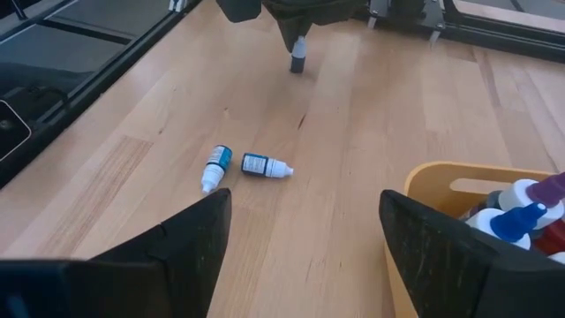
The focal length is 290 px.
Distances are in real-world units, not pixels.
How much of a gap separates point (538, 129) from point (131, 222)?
1.536 ft

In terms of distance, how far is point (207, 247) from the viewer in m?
0.08

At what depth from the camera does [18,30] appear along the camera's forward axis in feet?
5.05

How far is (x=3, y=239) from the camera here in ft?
0.69

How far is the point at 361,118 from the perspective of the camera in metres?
0.33

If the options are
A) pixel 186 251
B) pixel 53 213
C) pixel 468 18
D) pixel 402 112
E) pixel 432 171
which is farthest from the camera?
pixel 468 18

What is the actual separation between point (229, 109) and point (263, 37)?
6.50 inches

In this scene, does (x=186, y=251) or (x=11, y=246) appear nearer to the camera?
(x=186, y=251)

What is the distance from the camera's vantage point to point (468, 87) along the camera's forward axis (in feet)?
1.29

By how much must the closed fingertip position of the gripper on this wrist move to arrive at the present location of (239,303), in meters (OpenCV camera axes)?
(-0.040, 0.083, 0.090)

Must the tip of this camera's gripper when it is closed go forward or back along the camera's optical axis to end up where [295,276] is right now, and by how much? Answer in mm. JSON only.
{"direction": "forward", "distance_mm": 105}

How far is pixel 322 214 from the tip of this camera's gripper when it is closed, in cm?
14.6

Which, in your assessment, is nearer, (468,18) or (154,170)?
(154,170)

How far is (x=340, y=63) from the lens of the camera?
15.81 inches

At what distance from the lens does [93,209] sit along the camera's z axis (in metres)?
0.23

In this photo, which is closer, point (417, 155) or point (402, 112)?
point (417, 155)

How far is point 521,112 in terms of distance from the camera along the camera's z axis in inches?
14.50

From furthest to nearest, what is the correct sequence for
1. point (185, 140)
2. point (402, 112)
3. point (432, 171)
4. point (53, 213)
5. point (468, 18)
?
point (468, 18) > point (402, 112) > point (185, 140) > point (53, 213) > point (432, 171)

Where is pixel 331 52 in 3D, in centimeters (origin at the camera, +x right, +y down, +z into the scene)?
(7.4, -15.7, 41.8)

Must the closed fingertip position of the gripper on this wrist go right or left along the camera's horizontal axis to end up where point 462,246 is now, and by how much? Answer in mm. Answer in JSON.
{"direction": "right", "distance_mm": 31}

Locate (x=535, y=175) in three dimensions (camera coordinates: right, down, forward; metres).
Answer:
(0.180, 0.011, 0.199)

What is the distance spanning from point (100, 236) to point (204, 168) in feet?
0.32

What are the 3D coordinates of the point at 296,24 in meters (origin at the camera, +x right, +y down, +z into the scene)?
(0.015, -0.138, 0.289)

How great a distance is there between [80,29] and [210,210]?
2.04m

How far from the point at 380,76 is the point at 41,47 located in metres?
1.83

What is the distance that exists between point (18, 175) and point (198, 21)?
0.32 metres

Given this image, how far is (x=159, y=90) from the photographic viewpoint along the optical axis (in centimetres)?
33.3
